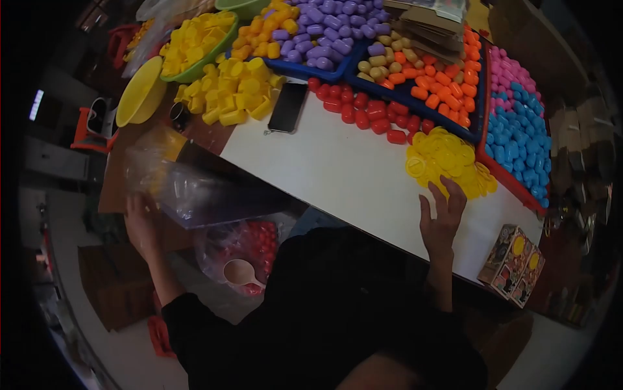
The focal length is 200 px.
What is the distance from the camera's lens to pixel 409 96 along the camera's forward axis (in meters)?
0.45

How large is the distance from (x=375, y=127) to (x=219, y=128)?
432 millimetres

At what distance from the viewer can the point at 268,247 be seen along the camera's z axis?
1.05 meters

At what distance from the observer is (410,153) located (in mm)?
442

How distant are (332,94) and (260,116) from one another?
19.4cm

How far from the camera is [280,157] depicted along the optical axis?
1.569 feet

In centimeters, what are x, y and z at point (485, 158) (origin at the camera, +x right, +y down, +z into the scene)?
(39.4, -8.9, 36.9)

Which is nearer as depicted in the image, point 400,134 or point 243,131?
point 400,134

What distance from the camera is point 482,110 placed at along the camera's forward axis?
1.204 ft

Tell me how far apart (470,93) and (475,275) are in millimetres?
502

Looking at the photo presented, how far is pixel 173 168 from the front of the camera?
1.542ft

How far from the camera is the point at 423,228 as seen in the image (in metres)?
0.31

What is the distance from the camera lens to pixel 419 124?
44.0cm

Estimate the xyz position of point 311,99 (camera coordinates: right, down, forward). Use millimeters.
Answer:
(-36, -249, 483)

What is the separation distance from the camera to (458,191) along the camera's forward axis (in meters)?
0.27

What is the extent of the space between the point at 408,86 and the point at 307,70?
291 millimetres

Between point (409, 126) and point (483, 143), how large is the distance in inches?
7.97

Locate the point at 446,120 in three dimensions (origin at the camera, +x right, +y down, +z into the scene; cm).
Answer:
(29.5, -17.9, 39.7)

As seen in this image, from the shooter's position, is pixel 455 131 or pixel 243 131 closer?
pixel 455 131

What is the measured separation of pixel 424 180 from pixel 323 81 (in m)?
0.35
